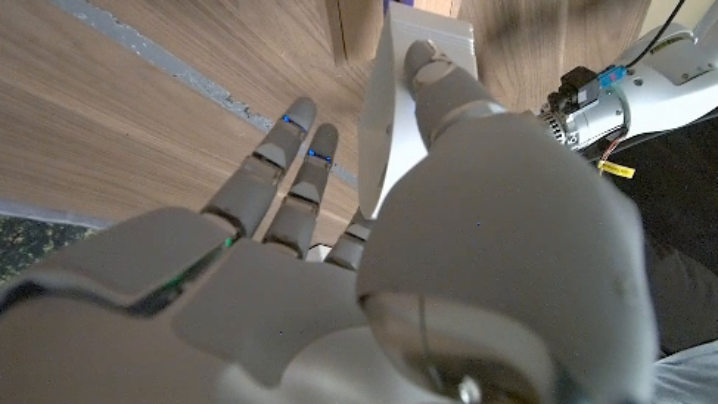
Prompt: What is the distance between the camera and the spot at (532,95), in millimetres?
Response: It's roughly 514 millimetres from the lens.

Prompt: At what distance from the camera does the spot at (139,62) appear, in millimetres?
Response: The depth is 282 millimetres.

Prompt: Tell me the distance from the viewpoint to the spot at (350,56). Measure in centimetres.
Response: The camera is 22.9 centimetres from the spot at (350,56).

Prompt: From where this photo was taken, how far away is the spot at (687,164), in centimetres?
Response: 183.1 centimetres, roughly.

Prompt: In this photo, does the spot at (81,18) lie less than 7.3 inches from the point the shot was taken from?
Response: no

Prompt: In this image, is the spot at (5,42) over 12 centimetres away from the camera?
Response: yes

